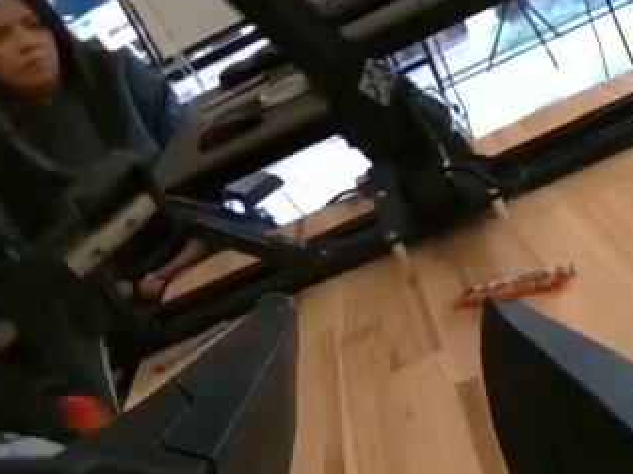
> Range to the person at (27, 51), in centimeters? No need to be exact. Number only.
126
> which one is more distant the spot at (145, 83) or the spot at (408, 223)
spot at (145, 83)
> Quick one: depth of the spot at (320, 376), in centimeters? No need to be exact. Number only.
55
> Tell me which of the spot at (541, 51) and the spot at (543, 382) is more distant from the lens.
spot at (541, 51)
